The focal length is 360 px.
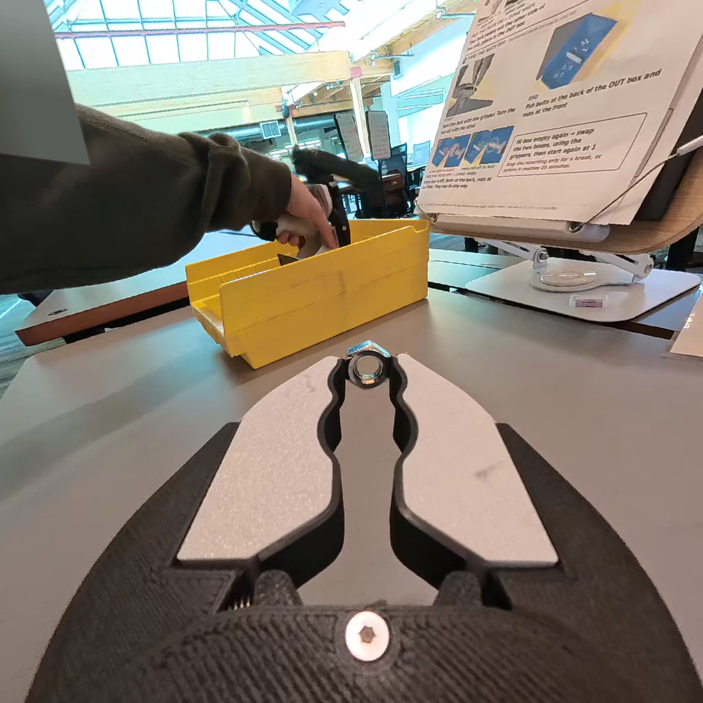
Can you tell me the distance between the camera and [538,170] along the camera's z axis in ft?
1.124

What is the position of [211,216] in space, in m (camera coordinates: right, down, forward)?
(-0.140, -0.134, 0.390)

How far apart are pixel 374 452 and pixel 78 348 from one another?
0.628 meters

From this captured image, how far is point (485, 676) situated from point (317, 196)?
53.6 centimetres

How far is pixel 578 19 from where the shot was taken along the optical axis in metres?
0.337

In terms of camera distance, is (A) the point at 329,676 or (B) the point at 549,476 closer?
(A) the point at 329,676

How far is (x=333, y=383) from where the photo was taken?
0.111 meters

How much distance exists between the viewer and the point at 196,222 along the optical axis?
383mm

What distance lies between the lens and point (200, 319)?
0.496 m

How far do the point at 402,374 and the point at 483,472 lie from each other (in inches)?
1.74

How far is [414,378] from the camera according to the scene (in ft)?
0.365

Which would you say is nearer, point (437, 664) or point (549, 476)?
point (437, 664)

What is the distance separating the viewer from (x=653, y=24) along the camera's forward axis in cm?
27.9

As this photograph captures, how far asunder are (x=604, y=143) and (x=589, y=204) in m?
0.049

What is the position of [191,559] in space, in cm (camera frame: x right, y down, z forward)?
(-2.7, 3.7, 6.2)

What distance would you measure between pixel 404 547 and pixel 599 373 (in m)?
0.285

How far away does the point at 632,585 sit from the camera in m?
0.054

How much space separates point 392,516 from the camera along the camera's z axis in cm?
7.4

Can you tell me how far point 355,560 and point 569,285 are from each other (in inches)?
16.17

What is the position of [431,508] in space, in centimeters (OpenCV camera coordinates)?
(1.6, 3.2, 6.9)
